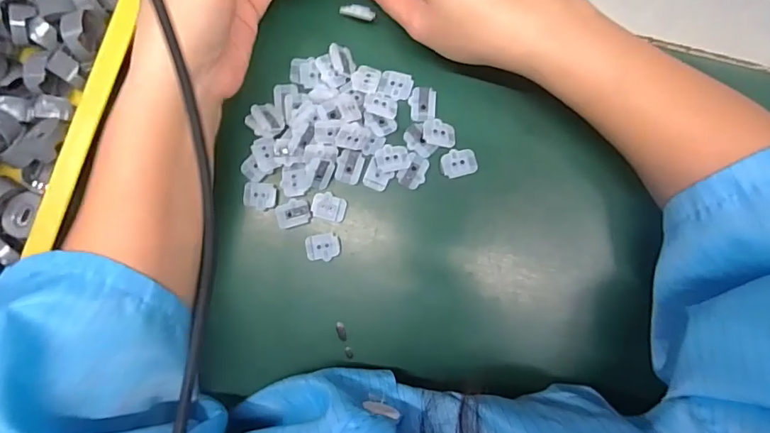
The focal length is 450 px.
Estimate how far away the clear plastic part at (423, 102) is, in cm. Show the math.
Edges: (421, 86), (421, 121)
Physical size ~ 2.2 cm
Apparent size = 121 - 86 = 35 px
Distance from the camera = focal length * physical size / apparent size = 450 * 2.2 / 35 = 28.3 cm
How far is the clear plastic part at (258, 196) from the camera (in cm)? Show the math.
Edges: (243, 196), (277, 196)
Physical size ~ 2.2 cm
Apparent size = 277 - 243 = 34 px
Distance from the camera = focal length * physical size / apparent size = 450 * 2.2 / 34 = 29.1 cm
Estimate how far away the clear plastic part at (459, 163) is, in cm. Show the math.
Edges: (440, 164), (478, 164)
Physical size ~ 2.4 cm
Apparent size = 478 - 440 = 38 px
Distance from the camera = focal length * physical size / apparent size = 450 * 2.4 / 38 = 28.4 cm
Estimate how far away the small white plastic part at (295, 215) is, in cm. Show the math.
Edges: (276, 217), (310, 208)
Physical size ~ 2.3 cm
Apparent size = sqrt((310 - 276)**2 + (217 - 208)**2) = 35 px
Distance from the camera = focal length * physical size / apparent size = 450 * 2.3 / 35 = 29.6 cm
